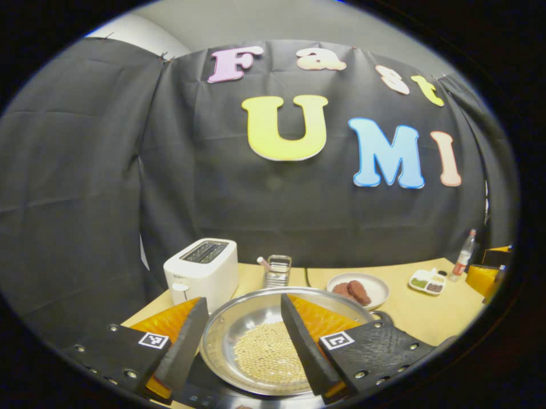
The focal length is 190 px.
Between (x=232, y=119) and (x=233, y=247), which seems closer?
(x=233, y=247)

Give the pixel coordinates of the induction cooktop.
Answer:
(201,392)

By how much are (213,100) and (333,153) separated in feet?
1.922

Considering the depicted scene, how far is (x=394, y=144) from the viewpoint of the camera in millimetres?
630

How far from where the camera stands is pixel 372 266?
0.691m

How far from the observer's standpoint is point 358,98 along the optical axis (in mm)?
623

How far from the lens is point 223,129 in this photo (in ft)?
2.223

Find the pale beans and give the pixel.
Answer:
(268, 353)

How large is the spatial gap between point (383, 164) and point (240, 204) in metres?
0.630

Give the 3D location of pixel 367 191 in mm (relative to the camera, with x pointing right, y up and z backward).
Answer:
(385, 59, -663)

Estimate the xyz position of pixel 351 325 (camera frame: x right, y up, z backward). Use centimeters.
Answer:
(5.7, -9.0, -8.8)

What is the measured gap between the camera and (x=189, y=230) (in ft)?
2.403

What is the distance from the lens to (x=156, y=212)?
27.13 inches

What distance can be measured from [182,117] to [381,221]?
1.029 m

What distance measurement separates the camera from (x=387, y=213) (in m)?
0.659

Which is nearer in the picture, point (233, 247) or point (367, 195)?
point (233, 247)

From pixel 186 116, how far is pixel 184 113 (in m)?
0.031

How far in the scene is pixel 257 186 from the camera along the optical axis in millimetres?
694
